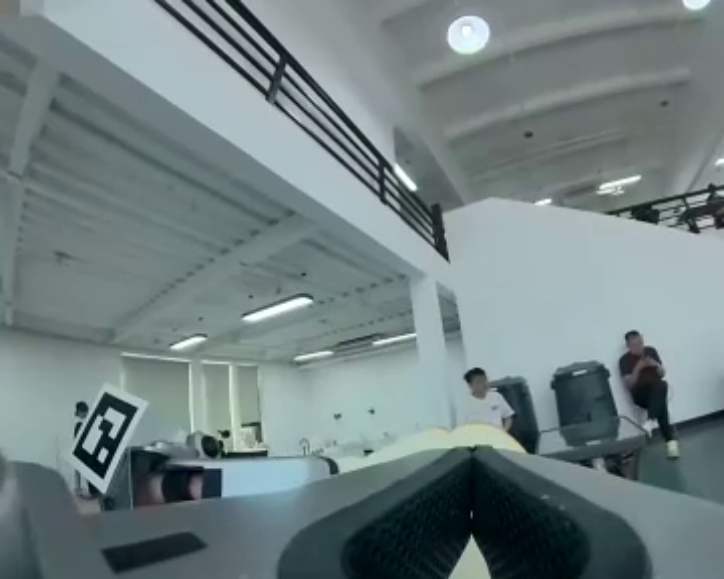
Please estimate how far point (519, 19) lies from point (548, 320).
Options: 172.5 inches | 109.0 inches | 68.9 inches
172.5 inches
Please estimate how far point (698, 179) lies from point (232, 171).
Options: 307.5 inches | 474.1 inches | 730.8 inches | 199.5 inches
307.5 inches
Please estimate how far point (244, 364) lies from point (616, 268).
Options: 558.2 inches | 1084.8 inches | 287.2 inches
287.2 inches
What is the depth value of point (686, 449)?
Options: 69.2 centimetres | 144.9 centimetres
144.9 centimetres
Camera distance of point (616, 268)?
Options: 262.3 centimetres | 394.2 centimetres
262.3 centimetres
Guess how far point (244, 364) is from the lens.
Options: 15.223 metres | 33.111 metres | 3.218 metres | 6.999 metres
6.999 metres
